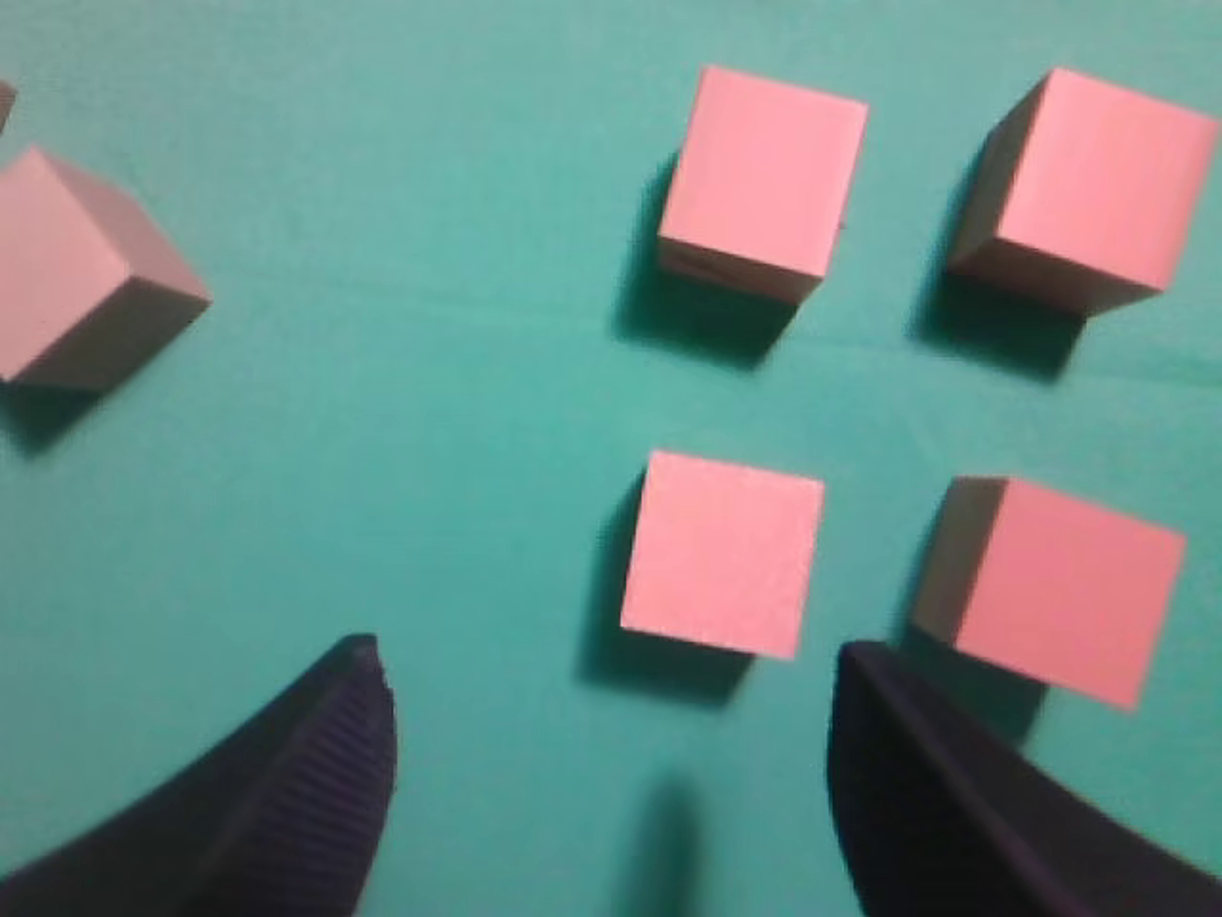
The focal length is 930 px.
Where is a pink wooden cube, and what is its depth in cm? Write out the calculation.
Position in the image: (100, 291)
Edge pixels: (105, 182), (105, 388)
Apparent span = 388 - 182 = 206 px
Actual span ≈ 4.0 cm
Distance from the camera = focal length * actual span / apparent span = 930 * 4.0 / 206 = 18.1 cm
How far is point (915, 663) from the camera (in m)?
0.185
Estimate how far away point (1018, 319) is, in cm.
18.6
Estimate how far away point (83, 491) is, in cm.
19.5
